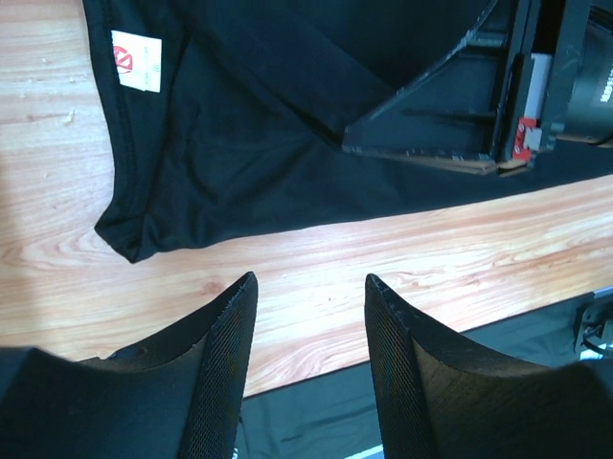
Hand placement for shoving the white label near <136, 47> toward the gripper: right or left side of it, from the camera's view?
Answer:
Left.
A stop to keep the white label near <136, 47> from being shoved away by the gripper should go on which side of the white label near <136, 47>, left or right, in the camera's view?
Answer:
Left.
